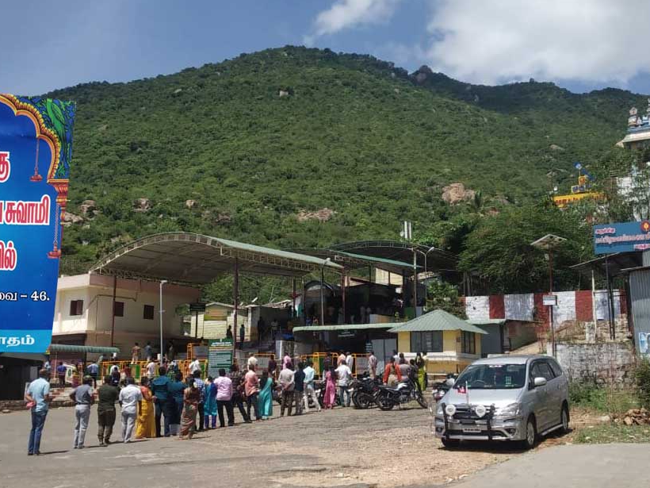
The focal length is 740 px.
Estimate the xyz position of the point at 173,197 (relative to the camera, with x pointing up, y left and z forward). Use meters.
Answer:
(4.94, 15.95, 77.53)

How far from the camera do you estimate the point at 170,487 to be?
33.5 ft

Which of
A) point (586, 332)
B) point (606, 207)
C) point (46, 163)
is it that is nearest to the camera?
point (46, 163)

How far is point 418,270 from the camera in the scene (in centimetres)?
4250

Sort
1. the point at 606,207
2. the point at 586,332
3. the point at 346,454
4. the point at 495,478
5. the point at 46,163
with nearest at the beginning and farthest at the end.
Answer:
the point at 46,163 → the point at 495,478 → the point at 346,454 → the point at 586,332 → the point at 606,207

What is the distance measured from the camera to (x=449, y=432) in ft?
43.7

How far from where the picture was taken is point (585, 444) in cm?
1318

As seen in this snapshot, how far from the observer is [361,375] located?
25.0m

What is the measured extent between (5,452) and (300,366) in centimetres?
959

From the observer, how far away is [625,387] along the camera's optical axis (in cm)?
1827

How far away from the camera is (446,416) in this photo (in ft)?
43.8

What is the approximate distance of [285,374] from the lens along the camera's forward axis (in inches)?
801

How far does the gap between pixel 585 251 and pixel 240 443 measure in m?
30.4

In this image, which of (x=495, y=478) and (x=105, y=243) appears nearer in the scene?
(x=495, y=478)

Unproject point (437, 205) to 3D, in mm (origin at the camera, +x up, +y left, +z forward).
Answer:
(4079, -12090, 79690)

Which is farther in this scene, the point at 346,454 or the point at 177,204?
the point at 177,204

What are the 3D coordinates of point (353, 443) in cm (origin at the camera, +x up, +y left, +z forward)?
(-397, -56, 1479)

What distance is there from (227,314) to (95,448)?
99.7 feet

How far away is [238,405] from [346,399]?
173 inches

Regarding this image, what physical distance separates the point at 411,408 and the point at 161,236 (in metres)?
14.9

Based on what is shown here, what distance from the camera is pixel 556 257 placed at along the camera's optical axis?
40745 millimetres

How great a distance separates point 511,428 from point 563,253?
29.7 m

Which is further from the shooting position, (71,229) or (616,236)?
(71,229)
